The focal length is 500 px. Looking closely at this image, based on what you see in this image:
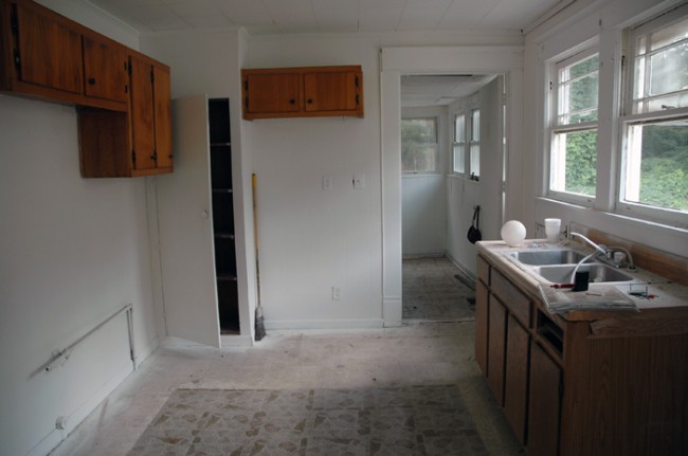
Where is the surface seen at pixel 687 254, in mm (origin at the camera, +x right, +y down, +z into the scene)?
(1435, 111, 2098)

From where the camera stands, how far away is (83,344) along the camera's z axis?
2.90 metres

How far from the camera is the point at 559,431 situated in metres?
1.89

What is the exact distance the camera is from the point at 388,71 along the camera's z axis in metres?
3.99

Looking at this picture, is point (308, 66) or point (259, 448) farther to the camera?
point (308, 66)

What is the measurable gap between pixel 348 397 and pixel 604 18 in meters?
2.60

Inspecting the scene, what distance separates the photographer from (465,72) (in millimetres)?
4031

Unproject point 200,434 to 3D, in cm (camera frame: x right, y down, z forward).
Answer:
(-77, 111, 271)

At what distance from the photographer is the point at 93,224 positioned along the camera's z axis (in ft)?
10.0

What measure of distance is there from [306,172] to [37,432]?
2.50 m

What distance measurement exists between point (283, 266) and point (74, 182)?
179cm

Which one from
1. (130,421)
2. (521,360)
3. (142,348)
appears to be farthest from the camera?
(142,348)

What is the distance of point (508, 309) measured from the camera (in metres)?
2.52

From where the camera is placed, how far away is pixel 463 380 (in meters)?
3.25

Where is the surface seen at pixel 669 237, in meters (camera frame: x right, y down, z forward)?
(1.43, 0.04, 2.21)

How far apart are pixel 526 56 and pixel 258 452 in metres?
3.38

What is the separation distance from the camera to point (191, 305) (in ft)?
12.5

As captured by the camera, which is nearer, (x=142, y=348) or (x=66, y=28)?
(x=66, y=28)

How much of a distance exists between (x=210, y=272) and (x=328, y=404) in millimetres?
1370

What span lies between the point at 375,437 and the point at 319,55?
2.84 metres

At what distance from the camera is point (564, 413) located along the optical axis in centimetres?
184

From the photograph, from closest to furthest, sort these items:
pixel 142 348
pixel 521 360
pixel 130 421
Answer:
pixel 521 360 < pixel 130 421 < pixel 142 348

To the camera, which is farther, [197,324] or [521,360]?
[197,324]
